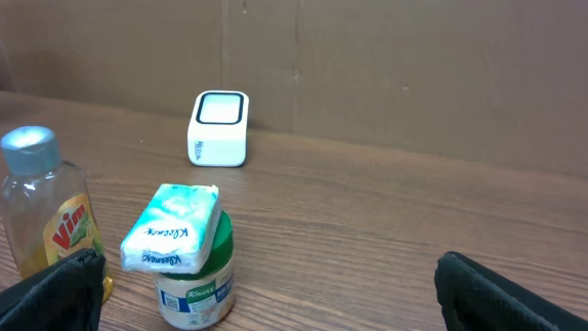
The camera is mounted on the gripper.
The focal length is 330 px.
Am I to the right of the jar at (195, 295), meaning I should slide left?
yes

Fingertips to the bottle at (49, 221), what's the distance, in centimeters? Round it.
22

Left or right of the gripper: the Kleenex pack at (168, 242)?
left

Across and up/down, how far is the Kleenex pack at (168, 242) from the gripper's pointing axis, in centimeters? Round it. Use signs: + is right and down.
[-7, 7]

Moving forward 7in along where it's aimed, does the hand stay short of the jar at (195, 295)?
no

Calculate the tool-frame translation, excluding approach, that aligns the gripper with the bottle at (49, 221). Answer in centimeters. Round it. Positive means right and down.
[-16, 8]

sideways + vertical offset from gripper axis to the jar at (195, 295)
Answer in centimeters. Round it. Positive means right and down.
[-6, 14]

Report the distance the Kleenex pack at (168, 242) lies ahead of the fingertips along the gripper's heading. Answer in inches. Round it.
4

